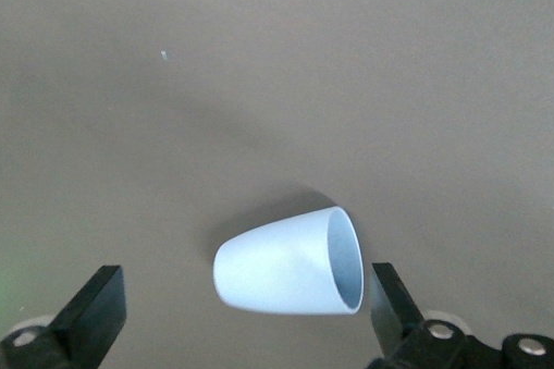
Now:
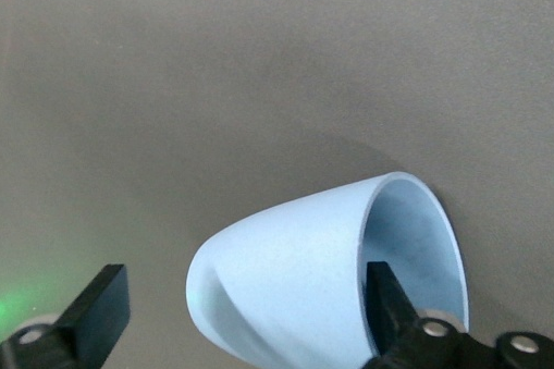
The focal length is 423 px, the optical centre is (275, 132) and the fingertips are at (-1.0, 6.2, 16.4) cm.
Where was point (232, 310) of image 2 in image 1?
[249, 300]
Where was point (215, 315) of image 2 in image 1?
[239, 303]
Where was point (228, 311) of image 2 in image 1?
[247, 301]
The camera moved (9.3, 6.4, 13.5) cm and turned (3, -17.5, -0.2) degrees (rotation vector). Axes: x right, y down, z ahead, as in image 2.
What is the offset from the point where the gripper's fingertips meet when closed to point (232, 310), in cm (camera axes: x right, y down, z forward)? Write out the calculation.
Same point in image 1: (249, 300)
Lens distortion: small
Without the rotation = (249, 300) rotated by (-3, 17.5, 0.2) degrees = (381, 332)
Disparity in x = 381 - 232 = 149 px
Pixels from centre = 381 - 275 = 106 px
Depth = (focal length * move right - pixels from centre * move ahead) / disparity = (423 * 9.3 - 106 * 13.5) / 149 = (3933.9 - 1431) / 149 = 2502.9 / 149 = 16.8 cm
Right of the camera = (x - centre x) * depth / focal length = (232 - 275) * 16.8 / 423 = -1.7 cm
Down from the camera = (y - centre y) * depth / focal length = (310 - 132) * 16.8 / 423 = 7.1 cm
From the fingertips = (right, down, depth) - fingertips = (-1.7, 7.1, 16.8) - (-1.0, 6.2, 16.4) = (-0.7, 0.9, 0.4) cm
Is that point where the fingertips would close? yes
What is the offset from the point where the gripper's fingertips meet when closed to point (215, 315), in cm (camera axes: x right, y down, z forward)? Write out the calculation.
Same point in image 1: (239, 303)
Lens distortion: small
Without the rotation = (239, 303) rotated by (-3, 17.5, 0.2) degrees = (370, 334)
Disparity in x = 370 - 215 = 155 px
Pixels from centre = 370 - 275 = 95 px
Depth = (focal length * move right - pixels from centre * move ahead) / disparity = (423 * 9.3 - 95 * 13.5) / 155 = (3933.9 - 1282.5) / 155 = 2651.4 / 155 = 17.1 cm
Right of the camera = (x - centre x) * depth / focal length = (215 - 275) * 17.1 / 423 = -2.4 cm
Down from the camera = (y - centre y) * depth / focal length = (315 - 132) * 17.1 / 423 = 7.4 cm
From the fingertips = (right, down, depth) - fingertips = (-2.4, 7.4, 17.1) - (-1.0, 6.2, 16.4) = (-1.4, 1.2, 0.7) cm
Is that point where the fingertips would close? maybe
